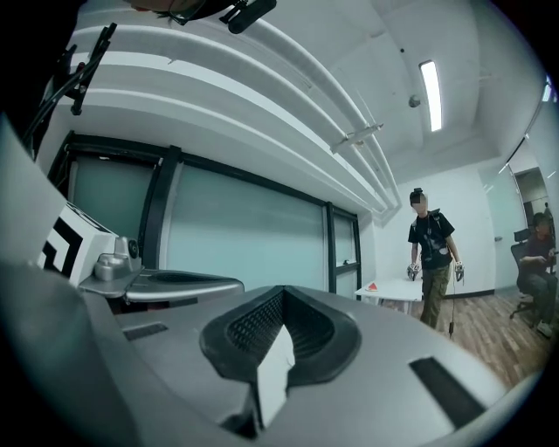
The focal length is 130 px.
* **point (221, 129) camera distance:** 623 millimetres
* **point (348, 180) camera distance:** 1466 millimetres
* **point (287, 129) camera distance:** 853 millimetres
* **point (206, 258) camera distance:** 786 millimetres
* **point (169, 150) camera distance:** 628 millimetres
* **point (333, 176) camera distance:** 1368 millimetres
